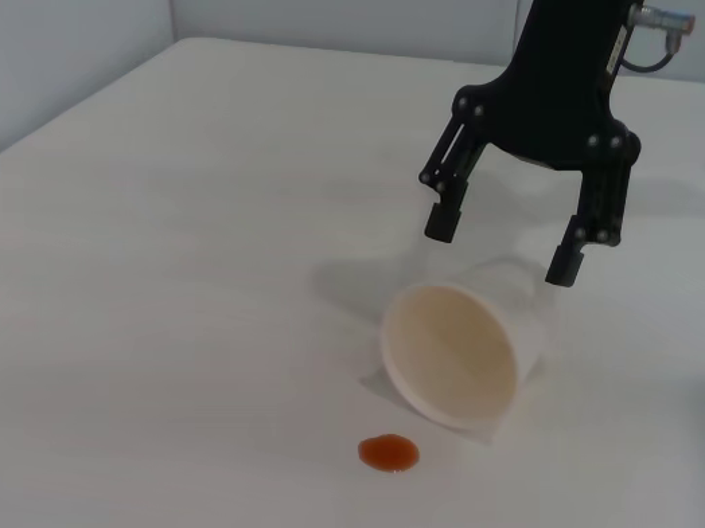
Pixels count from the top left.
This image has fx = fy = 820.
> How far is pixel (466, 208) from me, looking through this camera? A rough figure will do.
roughly 0.59 m
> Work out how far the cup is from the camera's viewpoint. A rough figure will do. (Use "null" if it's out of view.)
roughly 0.41 m
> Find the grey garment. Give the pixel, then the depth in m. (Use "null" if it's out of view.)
null
